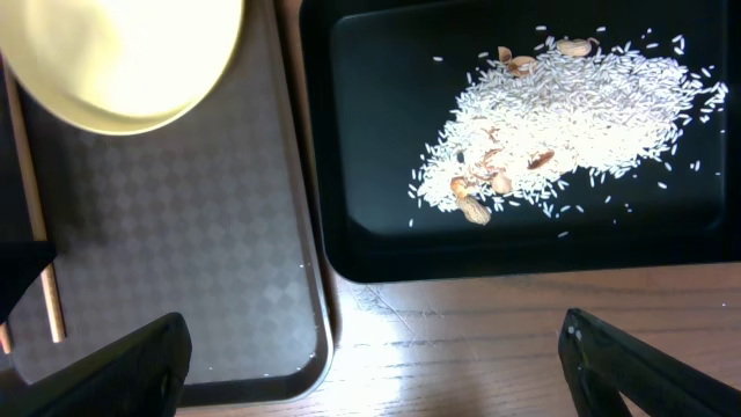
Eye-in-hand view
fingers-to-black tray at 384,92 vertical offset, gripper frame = up by 1.4 in
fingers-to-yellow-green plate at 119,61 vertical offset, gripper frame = up by 2.1 in
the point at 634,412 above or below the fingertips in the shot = below
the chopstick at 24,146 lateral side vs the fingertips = left
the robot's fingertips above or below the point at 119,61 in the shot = below
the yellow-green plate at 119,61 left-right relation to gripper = left
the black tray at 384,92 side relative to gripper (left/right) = right
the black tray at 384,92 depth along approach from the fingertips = 7.7 in
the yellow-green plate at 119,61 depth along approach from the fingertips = 8.7 in
